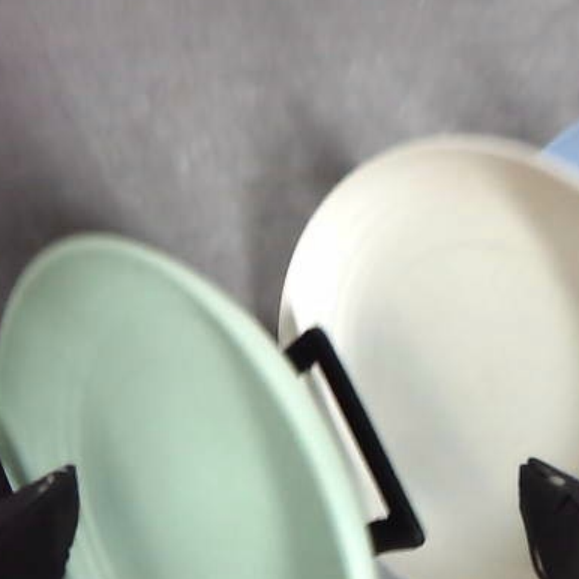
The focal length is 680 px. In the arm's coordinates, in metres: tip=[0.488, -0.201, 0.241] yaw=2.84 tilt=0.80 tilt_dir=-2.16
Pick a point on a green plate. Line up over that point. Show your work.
Green plate: at (186, 483)
Going straight down, the gripper lands at: (209, 550)
Error right in the picture: about -0.009 m
Error up in the picture: about 0.021 m
Picture right, in the arm's axes = (cos(yaw), sin(yaw)) = (cos(2.84), sin(2.84)) = (-0.955, 0.297)
Picture up, in the arm's axes = (-sin(yaw), cos(yaw)) = (-0.297, -0.955)
Move = error right * picture right + error up * picture up = -0.009 * (-0.955, 0.297) + 0.021 * (-0.297, -0.955) = (0.002, -0.023) m
Target = tip + move = (0.488, -0.201) + (0.002, -0.023) = (0.490, -0.224) m
Distance to move = sqrt(0.002^2 + (-0.023)^2) = 0.023 m
Lined up to begin with (within 0.02 m)? 0.023 >= 0.02, so no
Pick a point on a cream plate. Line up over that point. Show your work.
Cream plate: at (515, 393)
Going straight down, the gripper lands at: (209, 550)
Error right in the picture: about 0.120 m
Error up in the picture: about 0.062 m
Picture right, in the arm's axes = (cos(yaw), sin(yaw)) = (cos(2.84), sin(2.84)) = (-0.955, 0.297)
Picture up, in the arm's axes = (-sin(yaw), cos(yaw)) = (-0.297, -0.955)
Move = error right * picture right + error up * picture up = 0.120 * (-0.955, 0.297) + 0.062 * (-0.297, -0.955) = (-0.133, -0.024) m
Target = tip + move = (0.488, -0.201) + (-0.133, -0.024) = (0.355, -0.225) m
Distance to move = sqrt((-0.133)^2 + (-0.024)^2) = 0.135 m
Lined up to begin with (within 0.02 m)? 0.135 >= 0.02, so no
